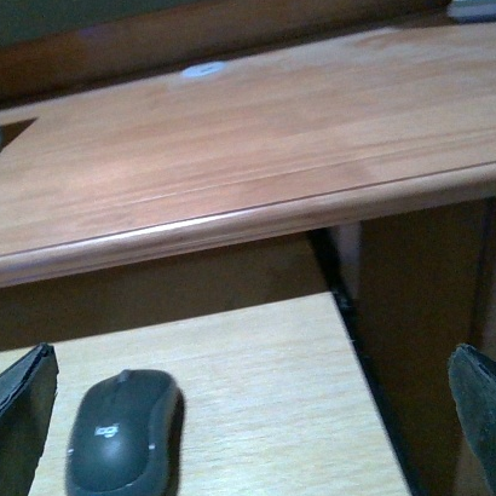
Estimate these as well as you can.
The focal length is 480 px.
In comparison with the pull-out tray @ <265, 472>, is the mouse positioned left or right in the photo? Left.
To reach the mouse, does the gripper need to move down or up in the image? Down.
If the gripper were moved 3.5 centimeters forward, would its fingertips pass beyond the mouse? Reply YES or NO. NO.
